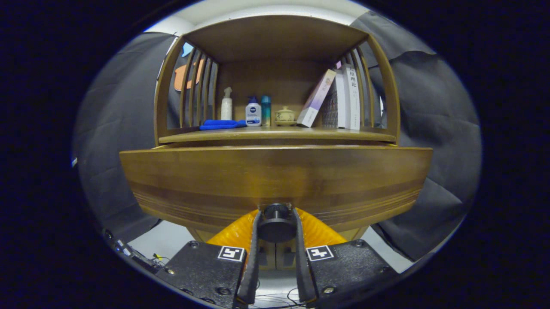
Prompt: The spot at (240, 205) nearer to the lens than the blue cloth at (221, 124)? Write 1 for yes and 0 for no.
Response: 1

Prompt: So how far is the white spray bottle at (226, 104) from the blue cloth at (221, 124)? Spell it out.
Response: one hundred thirty-six millimetres

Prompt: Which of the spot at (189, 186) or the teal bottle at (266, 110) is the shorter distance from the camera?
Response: the spot at (189, 186)

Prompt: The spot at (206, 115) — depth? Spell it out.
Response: four hundred fifty millimetres

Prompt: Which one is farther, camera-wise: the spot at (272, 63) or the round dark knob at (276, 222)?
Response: the spot at (272, 63)

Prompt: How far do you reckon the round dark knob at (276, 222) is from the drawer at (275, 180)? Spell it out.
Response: forty-seven millimetres

